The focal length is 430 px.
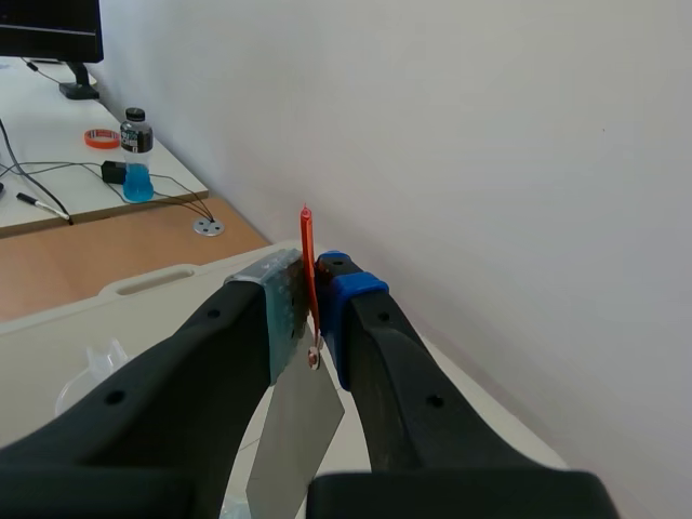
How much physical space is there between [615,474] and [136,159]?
1120 millimetres

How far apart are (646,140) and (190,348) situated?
1.858ft

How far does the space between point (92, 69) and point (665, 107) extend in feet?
5.75

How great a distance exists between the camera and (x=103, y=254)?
34.65 inches

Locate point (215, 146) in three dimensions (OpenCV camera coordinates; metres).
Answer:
(-0.359, -0.291, 1.110)

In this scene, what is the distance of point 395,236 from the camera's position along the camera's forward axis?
2.558 ft

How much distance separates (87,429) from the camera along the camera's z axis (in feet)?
0.19

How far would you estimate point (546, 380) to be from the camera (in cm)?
65.0

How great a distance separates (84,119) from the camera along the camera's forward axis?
129.0cm

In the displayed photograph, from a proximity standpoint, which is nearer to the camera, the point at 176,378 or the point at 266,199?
the point at 176,378

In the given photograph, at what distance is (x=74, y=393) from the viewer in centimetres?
34.3

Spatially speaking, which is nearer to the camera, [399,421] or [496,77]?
[399,421]

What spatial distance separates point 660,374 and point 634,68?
1.238 ft

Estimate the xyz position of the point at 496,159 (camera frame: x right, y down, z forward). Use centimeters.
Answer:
(20.8, -14.0, 60.8)

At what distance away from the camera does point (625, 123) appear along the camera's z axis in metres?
0.49

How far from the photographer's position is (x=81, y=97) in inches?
55.04

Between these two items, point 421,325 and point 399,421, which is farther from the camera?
point 421,325

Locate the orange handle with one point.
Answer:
(308, 254)
